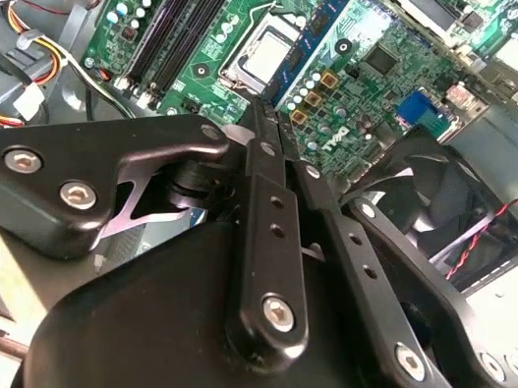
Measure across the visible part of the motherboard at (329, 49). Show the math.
Physical size ≈ 30.0 cm
Edges: (87, 49), (497, 49)
Size in pixels = 497 - 87 = 410 px
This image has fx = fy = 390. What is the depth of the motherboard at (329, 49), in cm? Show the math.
Depth = focal length * physical size / size in pixels = 390 * 30.0 / 410 = 28.5 cm
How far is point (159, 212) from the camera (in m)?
0.111
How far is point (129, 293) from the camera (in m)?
0.064
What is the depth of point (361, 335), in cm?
7.1
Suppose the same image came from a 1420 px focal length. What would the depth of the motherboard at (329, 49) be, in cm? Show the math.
Depth = focal length * physical size / size in pixels = 1420 * 30.0 / 410 = 103.9 cm
